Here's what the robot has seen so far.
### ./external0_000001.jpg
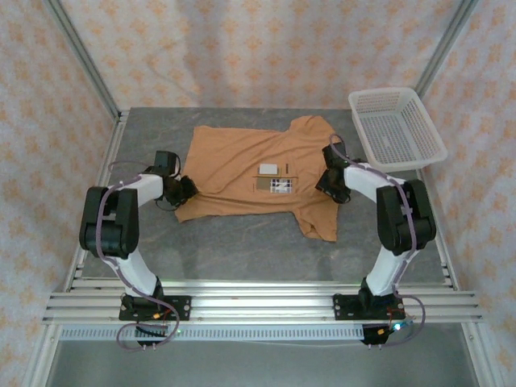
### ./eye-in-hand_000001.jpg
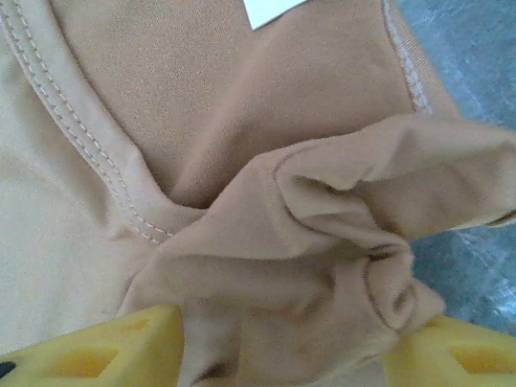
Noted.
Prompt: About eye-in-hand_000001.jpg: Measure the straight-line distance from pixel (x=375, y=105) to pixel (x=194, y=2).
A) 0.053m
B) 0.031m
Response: A) 0.053m

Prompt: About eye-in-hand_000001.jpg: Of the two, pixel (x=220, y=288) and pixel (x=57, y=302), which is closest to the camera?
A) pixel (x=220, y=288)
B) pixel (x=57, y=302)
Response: A) pixel (x=220, y=288)

